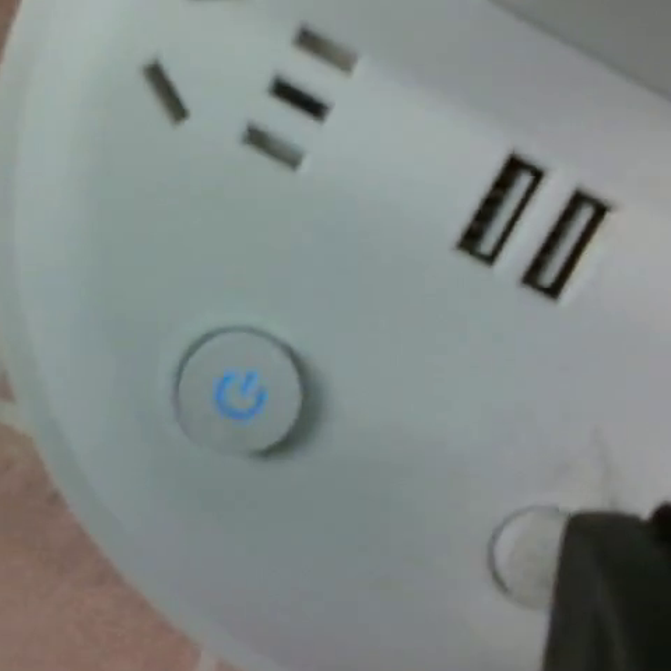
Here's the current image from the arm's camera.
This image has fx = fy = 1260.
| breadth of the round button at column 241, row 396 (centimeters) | 1.5 |
